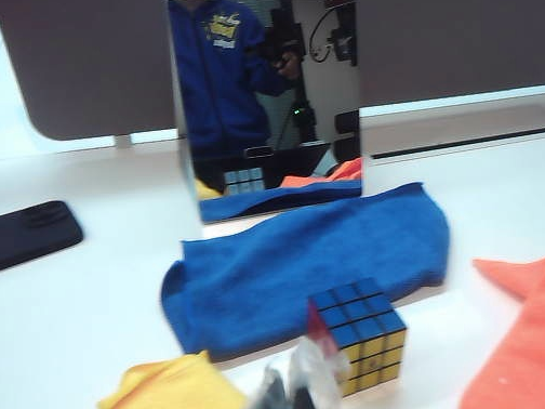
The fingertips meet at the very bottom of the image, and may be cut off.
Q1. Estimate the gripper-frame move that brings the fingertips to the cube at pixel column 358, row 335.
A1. 2.4 centimeters right, then 17.2 centimeters down, then 19.6 centimeters forward

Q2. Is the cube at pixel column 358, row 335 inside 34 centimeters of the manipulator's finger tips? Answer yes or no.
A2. Yes

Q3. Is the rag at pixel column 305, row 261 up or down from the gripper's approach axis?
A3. Down

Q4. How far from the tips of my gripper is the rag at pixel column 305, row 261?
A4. 39.6 centimeters

